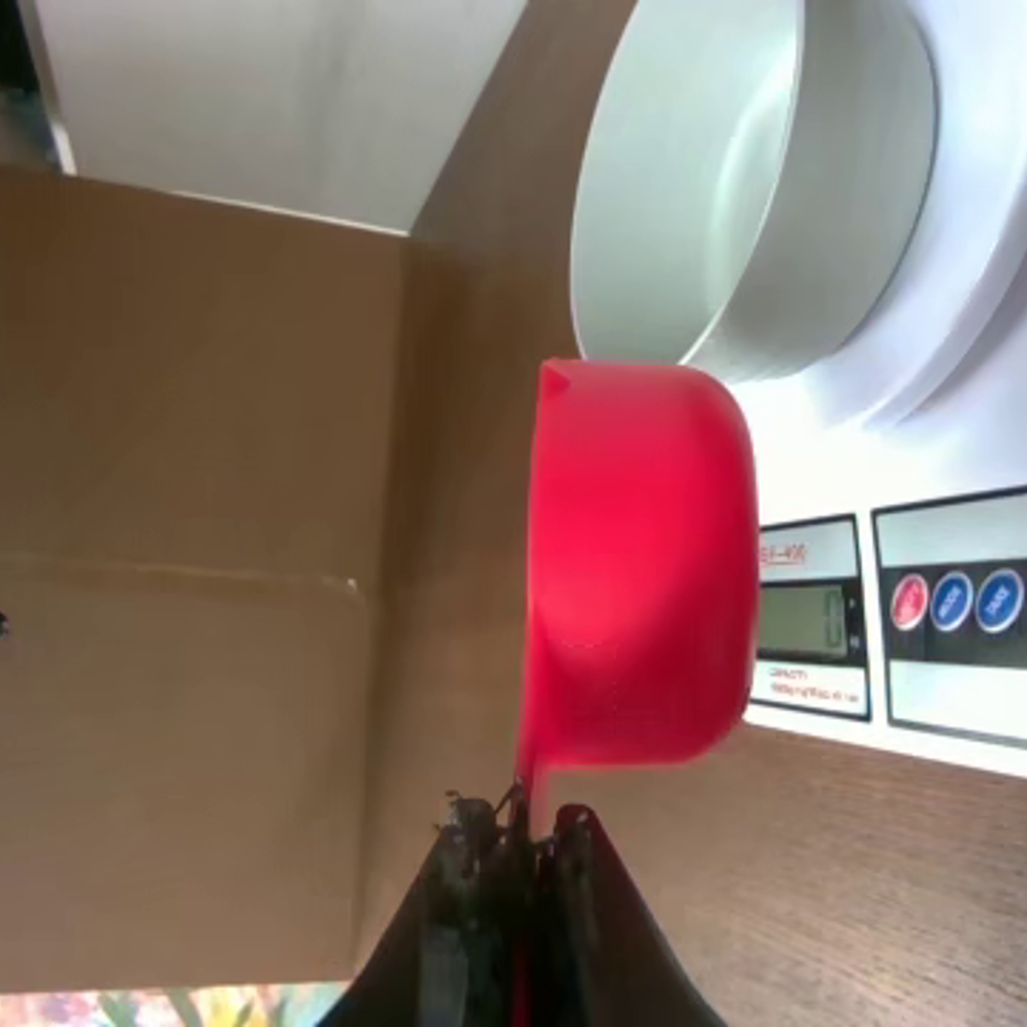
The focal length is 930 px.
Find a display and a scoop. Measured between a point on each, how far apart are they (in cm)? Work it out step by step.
Display: at (805, 609), depth ~ 26.9 cm
Scoop: at (640, 637), depth ~ 10.5 cm
Difference across the image ~ 6.7 cm
Depth difference = 26.9 - 10.5 = 16.4 cm
Straight-line distance = sqrt(difference across the image**2 + depth difference**2) = sqrt(6.7**2 + 16.4**2) = 17.7 cm
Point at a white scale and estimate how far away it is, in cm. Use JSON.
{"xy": [977, 617], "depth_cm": 21.0}
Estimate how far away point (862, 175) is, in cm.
19.5
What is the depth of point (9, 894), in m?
0.85
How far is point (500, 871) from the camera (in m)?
0.08
